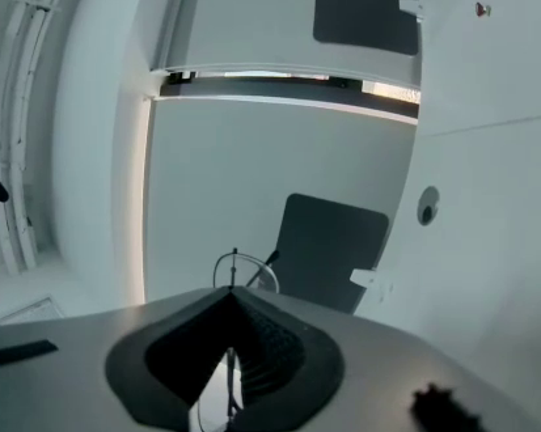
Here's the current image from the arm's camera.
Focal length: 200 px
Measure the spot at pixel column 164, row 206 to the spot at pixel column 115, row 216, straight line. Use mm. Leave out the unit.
245
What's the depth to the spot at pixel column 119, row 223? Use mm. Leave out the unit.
760
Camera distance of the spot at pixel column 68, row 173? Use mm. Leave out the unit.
759
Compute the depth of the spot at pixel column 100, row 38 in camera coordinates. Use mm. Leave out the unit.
511
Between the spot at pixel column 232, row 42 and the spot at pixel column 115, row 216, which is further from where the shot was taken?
spot at pixel column 115, row 216
